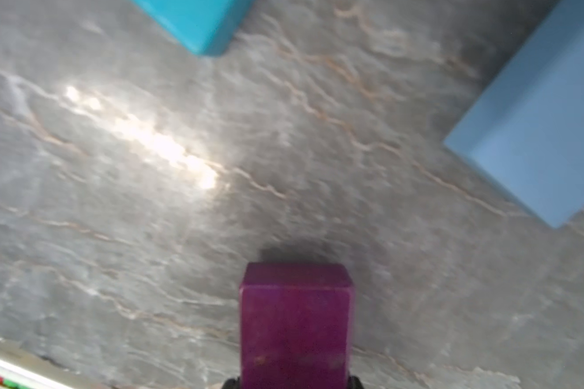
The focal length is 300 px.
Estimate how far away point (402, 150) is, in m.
0.08
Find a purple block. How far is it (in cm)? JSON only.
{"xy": [297, 300], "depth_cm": 7.3}
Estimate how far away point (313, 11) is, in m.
0.06
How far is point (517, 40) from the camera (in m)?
0.07
